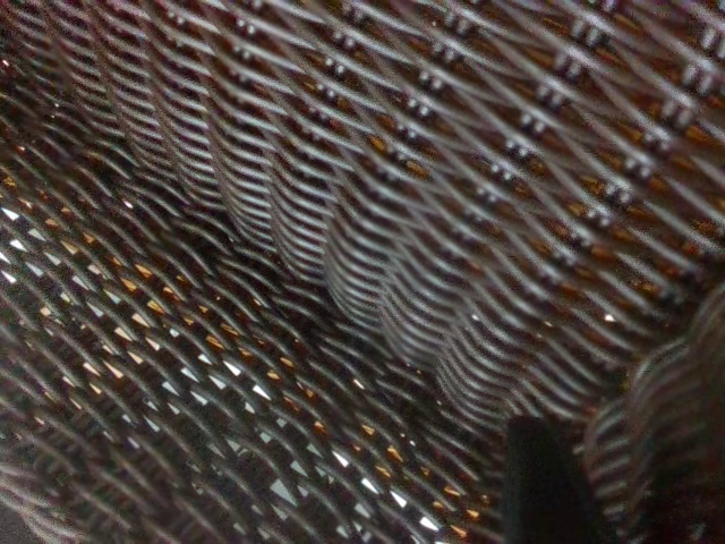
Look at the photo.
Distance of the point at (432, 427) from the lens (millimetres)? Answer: 188 mm
